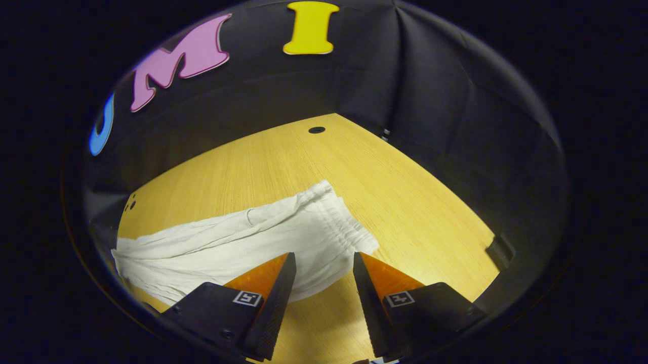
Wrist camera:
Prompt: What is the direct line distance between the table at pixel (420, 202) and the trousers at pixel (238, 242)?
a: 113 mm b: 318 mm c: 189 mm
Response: b

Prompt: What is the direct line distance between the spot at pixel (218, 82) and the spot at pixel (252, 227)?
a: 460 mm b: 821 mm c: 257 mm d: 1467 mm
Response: a

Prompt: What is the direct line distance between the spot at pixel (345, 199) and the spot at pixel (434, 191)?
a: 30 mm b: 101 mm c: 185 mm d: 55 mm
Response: c

